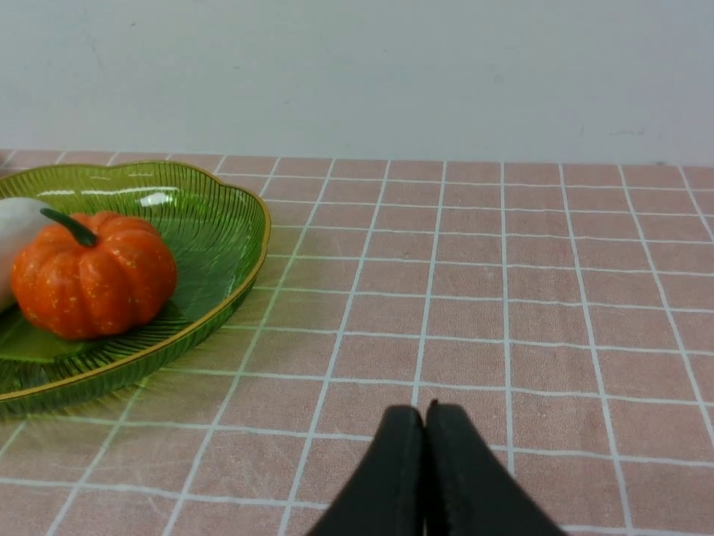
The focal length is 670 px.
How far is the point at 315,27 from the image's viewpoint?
56.4 cm

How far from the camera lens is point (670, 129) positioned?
0.567 m

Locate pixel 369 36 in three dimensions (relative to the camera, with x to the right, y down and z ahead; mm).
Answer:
(10, -191, 561)

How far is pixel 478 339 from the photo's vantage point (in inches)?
15.77

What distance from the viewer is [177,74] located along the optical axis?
61.2cm

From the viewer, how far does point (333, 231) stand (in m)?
0.522

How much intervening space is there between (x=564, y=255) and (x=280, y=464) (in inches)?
10.15

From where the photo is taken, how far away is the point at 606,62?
0.542 metres

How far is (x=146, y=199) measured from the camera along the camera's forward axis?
20.35 inches

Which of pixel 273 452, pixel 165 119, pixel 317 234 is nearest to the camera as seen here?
pixel 273 452

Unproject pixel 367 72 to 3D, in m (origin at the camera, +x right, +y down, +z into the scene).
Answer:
(0.010, -0.167, 0.581)

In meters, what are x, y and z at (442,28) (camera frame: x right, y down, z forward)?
(0.069, -0.193, 0.547)

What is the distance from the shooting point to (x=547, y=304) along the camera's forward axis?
0.427 m

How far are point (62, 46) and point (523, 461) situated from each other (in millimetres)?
529

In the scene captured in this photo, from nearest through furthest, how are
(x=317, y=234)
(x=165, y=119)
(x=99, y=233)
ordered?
(x=99, y=233), (x=317, y=234), (x=165, y=119)

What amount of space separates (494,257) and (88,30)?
39.9 cm

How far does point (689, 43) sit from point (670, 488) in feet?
1.227

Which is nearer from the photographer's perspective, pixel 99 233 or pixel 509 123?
pixel 99 233

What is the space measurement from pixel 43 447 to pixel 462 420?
311 millimetres

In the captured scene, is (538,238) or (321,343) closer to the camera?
(321,343)

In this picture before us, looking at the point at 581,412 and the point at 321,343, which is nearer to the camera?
the point at 581,412

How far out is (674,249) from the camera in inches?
18.65

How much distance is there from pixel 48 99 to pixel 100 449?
16.41 inches
